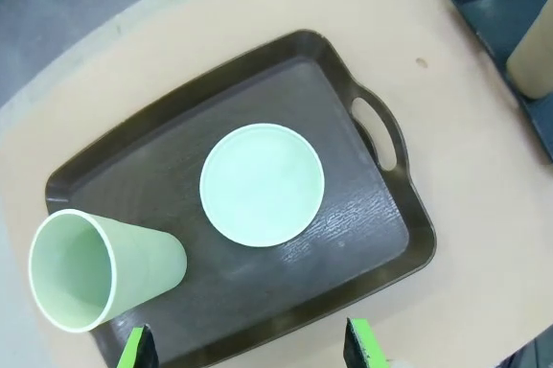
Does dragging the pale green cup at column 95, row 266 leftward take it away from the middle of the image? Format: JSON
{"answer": "yes"}
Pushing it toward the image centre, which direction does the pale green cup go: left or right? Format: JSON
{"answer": "right"}
